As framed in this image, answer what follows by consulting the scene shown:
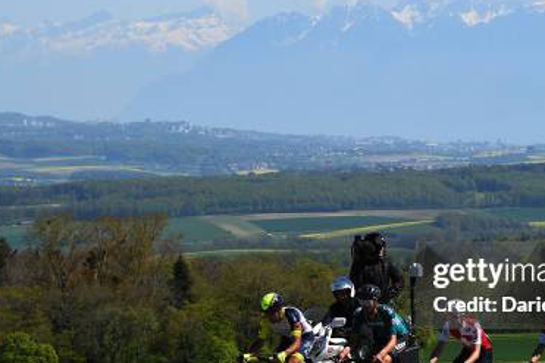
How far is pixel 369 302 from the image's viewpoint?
2079 cm

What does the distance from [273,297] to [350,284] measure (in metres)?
1.49

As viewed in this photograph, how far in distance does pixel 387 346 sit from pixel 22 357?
58516 mm

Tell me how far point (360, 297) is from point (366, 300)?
12 cm

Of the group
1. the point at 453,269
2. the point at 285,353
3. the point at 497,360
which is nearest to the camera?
the point at 285,353

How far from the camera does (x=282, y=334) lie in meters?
20.4

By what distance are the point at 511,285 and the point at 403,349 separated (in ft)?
163

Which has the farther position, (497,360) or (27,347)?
(27,347)

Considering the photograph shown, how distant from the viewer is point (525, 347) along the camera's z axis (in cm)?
5972

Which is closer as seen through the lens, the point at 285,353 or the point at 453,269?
the point at 285,353

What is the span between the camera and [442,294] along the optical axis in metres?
70.1

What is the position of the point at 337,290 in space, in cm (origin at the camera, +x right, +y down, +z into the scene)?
(89, 150, 2102)

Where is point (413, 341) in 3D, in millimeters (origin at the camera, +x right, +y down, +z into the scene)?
(2045, 2323, 22084)

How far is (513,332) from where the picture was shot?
222ft

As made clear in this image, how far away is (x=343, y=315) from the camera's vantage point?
21628mm

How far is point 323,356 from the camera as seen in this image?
68.3 feet

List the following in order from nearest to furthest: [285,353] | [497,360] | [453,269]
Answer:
[285,353]
[497,360]
[453,269]

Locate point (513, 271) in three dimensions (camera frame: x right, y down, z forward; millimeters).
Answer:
(12207, 4545, 76990)

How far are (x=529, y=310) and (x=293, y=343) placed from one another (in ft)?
187

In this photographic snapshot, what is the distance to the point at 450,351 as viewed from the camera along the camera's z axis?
102 ft

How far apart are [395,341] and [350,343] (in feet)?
2.89

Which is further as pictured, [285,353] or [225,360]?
[225,360]

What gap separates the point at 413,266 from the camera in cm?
2520
